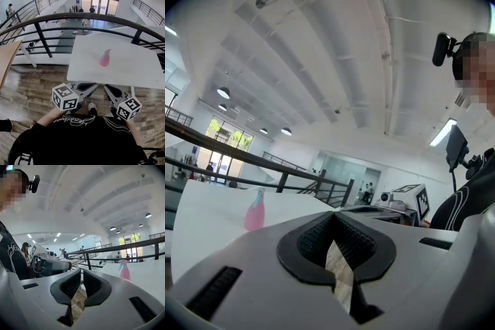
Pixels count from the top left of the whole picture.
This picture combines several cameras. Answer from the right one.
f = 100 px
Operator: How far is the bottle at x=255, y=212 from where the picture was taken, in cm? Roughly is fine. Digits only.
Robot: 31
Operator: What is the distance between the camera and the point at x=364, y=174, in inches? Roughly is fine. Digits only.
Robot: 230
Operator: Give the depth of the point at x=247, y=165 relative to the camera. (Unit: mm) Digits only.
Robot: 5779
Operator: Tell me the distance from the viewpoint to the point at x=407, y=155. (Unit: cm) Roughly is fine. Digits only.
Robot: 333
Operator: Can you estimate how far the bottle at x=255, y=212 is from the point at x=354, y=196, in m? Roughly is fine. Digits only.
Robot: 6.03
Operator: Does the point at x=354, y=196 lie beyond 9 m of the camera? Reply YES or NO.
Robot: NO
